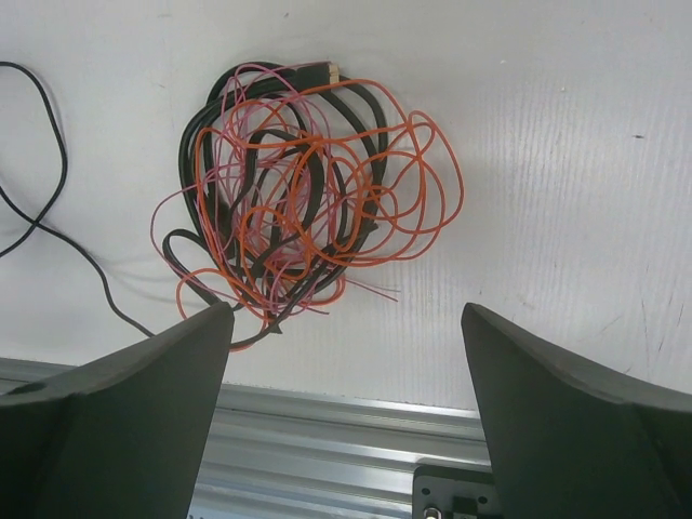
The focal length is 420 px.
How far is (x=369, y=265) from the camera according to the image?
0.278m

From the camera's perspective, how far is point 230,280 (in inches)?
11.59

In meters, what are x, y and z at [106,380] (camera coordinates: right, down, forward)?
(-0.046, 0.022, 0.080)

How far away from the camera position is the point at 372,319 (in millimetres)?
292

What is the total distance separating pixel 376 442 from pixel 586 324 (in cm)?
17.2

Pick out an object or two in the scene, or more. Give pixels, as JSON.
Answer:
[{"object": "cables", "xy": [304, 195]}]

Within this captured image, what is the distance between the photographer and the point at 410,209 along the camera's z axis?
0.871 ft

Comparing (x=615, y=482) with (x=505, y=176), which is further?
(x=505, y=176)

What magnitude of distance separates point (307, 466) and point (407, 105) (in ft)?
0.926

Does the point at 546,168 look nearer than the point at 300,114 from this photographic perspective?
Yes

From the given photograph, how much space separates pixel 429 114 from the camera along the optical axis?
0.248m

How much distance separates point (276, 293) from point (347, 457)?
14.6cm

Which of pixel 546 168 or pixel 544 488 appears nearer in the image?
pixel 544 488

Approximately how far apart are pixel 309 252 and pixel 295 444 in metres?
0.165

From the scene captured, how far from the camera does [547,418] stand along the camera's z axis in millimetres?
85

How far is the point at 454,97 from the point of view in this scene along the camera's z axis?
0.796 ft

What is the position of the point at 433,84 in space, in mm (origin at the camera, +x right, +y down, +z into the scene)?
(50, -105, 244)

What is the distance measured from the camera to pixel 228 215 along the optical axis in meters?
0.293
